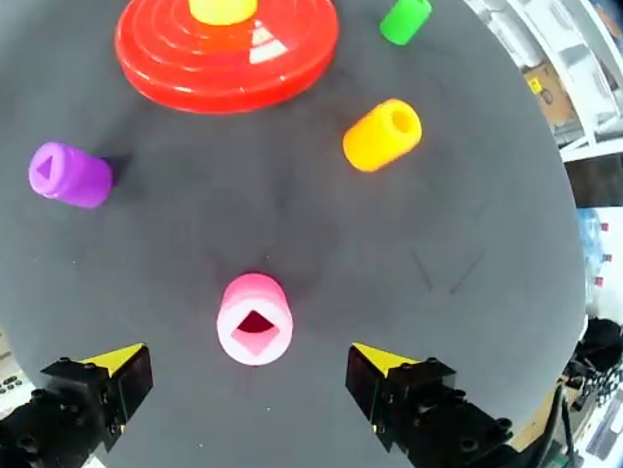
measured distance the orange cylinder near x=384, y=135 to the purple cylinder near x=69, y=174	0.170 metres.
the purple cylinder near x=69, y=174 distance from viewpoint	0.101 metres.
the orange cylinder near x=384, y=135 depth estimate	0.136 metres.
